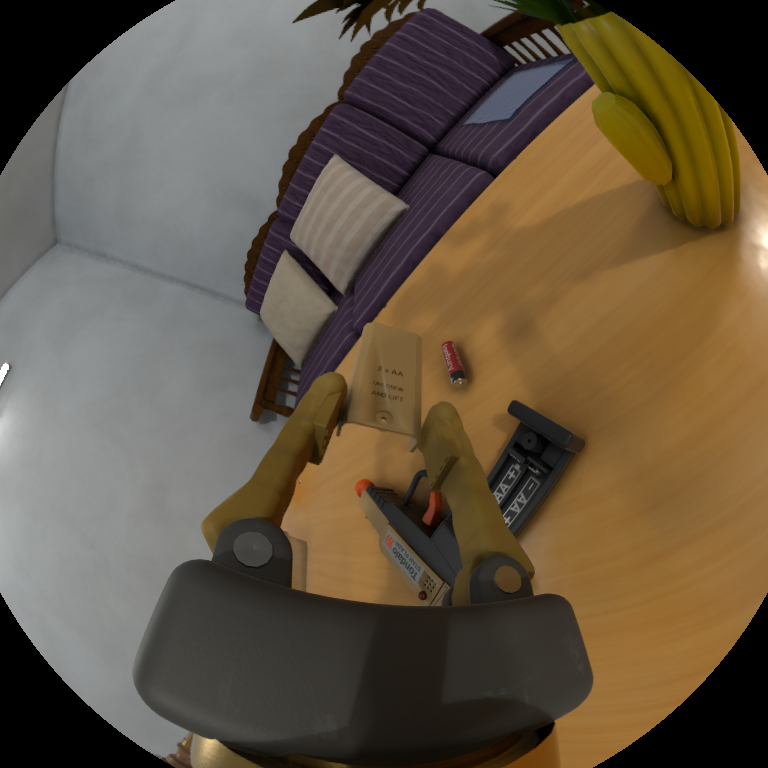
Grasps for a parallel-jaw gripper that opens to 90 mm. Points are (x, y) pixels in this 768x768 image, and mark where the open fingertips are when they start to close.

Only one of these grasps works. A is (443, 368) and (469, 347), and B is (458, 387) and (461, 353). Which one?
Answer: A

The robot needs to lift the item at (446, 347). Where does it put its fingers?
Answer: [[446, 374], [471, 354]]

